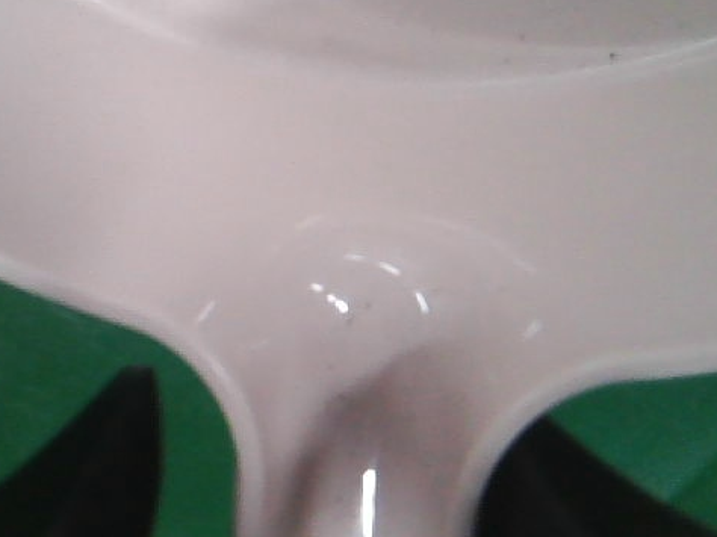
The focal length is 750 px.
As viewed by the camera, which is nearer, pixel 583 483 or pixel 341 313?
pixel 583 483

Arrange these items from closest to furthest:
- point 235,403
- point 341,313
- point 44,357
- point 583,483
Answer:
1. point 583,483
2. point 341,313
3. point 235,403
4. point 44,357

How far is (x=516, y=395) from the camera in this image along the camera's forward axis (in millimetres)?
108

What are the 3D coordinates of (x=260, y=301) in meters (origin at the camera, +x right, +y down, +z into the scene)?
(-0.016, 0.005, 0.119)

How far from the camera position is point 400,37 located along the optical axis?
12.9 cm

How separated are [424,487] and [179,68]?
79mm

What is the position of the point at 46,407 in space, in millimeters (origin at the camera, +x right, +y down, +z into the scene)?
(-78, 35, 184)

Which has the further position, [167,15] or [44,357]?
[44,357]

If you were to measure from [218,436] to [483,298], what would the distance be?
0.094m

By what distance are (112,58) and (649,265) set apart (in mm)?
93

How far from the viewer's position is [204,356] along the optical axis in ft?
0.452

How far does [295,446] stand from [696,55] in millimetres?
89

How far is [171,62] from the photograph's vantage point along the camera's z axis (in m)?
0.126

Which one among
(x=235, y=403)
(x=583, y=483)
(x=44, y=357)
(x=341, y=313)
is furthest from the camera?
(x=44, y=357)

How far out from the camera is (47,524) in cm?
7.2

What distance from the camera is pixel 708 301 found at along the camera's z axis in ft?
0.402

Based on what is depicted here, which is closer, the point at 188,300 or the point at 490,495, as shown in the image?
the point at 490,495

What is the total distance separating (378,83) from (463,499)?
7.0 centimetres

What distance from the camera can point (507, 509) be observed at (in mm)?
89

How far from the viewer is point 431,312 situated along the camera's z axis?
11.6cm

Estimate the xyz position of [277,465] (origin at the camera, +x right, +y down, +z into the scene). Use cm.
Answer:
(-1.2, 2.9, 11.0)

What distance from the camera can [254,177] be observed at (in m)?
0.124

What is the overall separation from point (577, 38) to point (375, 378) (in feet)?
0.218
